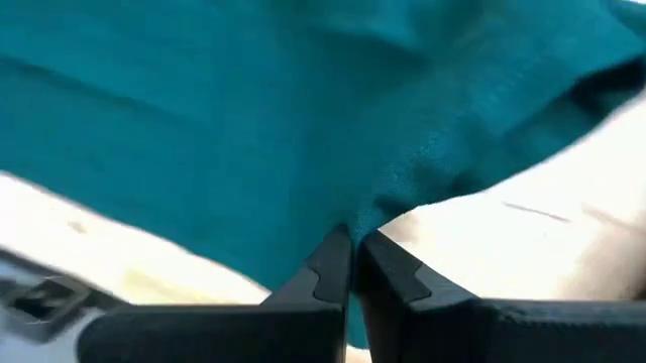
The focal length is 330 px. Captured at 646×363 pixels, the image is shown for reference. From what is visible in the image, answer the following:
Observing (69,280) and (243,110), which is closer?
(243,110)

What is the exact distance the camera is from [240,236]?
10.34 inches

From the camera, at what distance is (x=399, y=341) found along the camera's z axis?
0.208 ft

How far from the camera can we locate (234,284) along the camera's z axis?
0.936 feet

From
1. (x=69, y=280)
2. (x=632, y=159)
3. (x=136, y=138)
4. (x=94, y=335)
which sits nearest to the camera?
(x=94, y=335)

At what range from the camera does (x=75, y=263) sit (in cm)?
31.7

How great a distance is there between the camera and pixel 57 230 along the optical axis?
31.0 centimetres

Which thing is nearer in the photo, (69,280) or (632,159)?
(632,159)

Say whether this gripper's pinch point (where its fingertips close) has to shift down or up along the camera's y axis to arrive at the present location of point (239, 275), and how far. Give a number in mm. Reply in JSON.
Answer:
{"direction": "down", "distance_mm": 62}

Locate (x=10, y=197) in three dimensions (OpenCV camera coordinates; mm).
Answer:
(-299, 14, 310)

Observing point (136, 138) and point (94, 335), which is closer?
point (94, 335)

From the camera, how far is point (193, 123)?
240 millimetres

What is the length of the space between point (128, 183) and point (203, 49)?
5.12 inches

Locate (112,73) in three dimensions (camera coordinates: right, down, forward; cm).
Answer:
(-15.9, -8.3, 24.5)

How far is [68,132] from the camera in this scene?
267 millimetres

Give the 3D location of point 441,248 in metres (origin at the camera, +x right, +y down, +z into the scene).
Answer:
(0.087, 0.048, 0.239)

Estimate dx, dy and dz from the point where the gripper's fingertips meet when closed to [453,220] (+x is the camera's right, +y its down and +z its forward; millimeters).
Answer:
(82, 8, 122)

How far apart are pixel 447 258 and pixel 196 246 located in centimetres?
20.3

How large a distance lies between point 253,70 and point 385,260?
18.0cm

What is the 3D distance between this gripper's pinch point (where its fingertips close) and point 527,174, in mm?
163

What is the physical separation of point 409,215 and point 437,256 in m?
0.04

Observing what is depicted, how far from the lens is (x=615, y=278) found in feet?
0.72

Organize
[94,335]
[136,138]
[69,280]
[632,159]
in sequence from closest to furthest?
[94,335] → [632,159] → [136,138] → [69,280]

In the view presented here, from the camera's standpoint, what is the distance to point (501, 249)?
0.23 metres

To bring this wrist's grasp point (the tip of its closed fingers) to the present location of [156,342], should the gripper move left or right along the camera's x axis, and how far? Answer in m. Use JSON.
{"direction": "left", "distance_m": 0.028}

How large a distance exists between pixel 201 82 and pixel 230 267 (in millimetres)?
151

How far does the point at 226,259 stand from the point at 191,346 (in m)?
0.25
